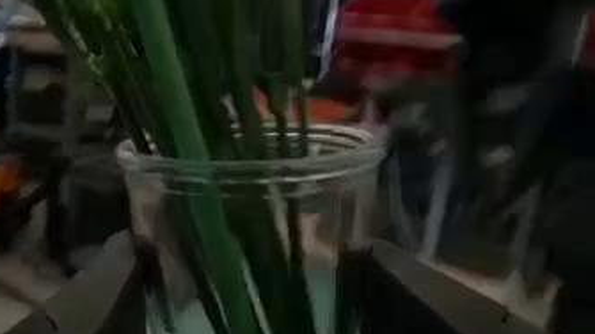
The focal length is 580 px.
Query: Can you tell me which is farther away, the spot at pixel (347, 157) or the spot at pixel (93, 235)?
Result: The spot at pixel (93, 235).
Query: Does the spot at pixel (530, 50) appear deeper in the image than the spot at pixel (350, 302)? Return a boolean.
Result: True
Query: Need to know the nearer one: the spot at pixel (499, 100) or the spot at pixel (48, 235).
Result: The spot at pixel (499, 100).
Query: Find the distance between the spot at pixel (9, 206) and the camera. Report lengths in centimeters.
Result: Roughly 262.5 cm.
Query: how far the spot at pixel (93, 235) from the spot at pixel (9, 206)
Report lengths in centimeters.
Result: Roughly 54.6 cm.
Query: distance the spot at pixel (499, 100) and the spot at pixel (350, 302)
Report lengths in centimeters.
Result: Roughly 29.9 cm.
